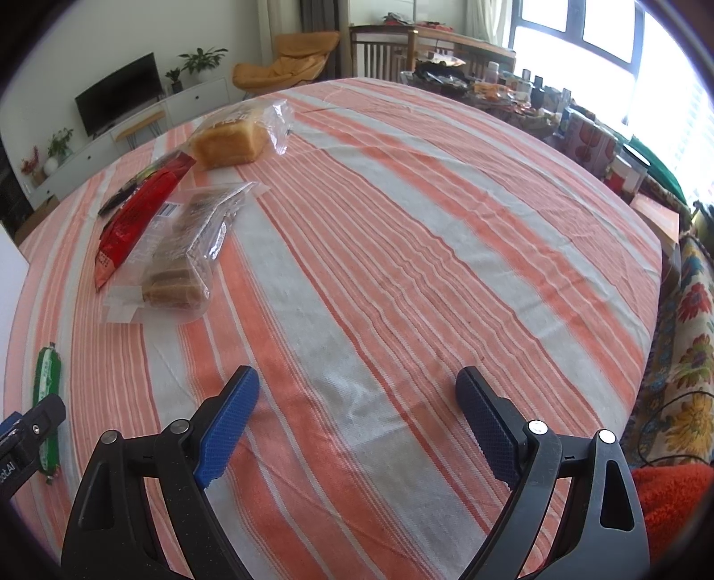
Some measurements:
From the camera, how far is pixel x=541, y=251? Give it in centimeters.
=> Approximately 16 centimeters.
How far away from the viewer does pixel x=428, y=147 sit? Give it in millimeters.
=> Depth: 248 millimeters.
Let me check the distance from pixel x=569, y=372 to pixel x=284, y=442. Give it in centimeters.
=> Approximately 15 centimeters.
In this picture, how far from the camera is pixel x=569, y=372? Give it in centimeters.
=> It's 11 centimeters away.
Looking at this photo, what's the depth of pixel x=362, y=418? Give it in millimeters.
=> Pixel x=362, y=418 sits about 106 millimeters away.
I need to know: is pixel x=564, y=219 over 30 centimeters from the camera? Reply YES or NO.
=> NO
